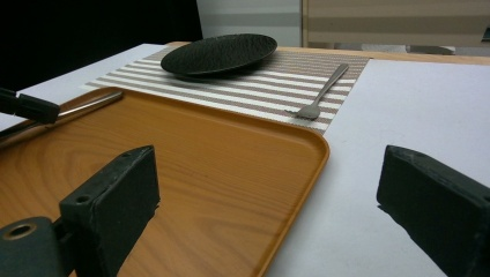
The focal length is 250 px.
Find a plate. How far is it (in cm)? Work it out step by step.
Position in the image: (220, 54)
Edges: (160, 64), (277, 44)
Size in the image = sqrt((277 - 160)^2 + (64 - 44)^2) = 119 px
Actual size ≈ 20.4 cm
Depth = focal length * actual size / size in the image = 250 * 20.4 / 119 = 42.9 cm
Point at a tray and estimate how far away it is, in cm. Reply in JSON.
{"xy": [240, 162], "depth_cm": 22.6}
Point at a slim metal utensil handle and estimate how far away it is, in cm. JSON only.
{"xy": [342, 67], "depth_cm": 37.0}
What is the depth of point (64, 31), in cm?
101.1
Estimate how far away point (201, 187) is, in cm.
20.6
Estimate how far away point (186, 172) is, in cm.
22.3
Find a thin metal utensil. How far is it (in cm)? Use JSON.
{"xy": [309, 112], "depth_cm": 28.1}
